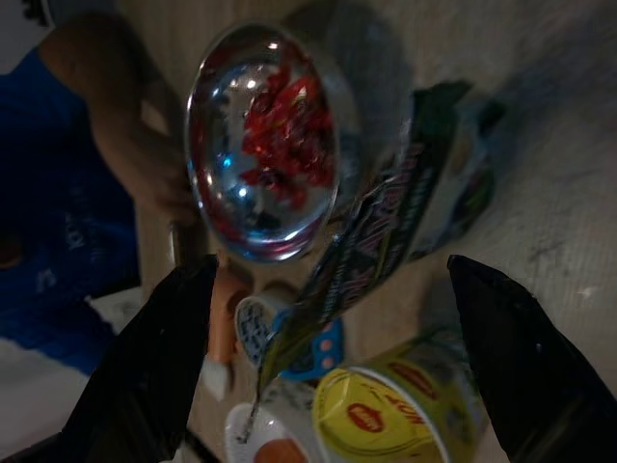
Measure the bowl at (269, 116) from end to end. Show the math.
Physical size ≈ 16.4 cm
Endpoints: (260, 22), (284, 259)
Apparent size = √((284 - 260)² + (259 - 22)²) = 238 px
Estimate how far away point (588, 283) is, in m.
0.201
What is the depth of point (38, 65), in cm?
50.6
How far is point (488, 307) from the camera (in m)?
0.088
